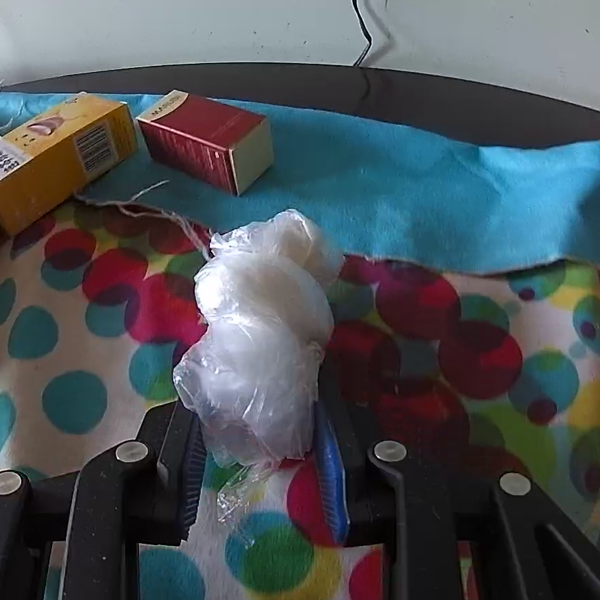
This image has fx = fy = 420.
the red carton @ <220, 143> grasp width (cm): 3.7
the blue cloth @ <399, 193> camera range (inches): 7.0
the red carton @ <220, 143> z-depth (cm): 17.1
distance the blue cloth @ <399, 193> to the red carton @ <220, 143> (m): 0.080
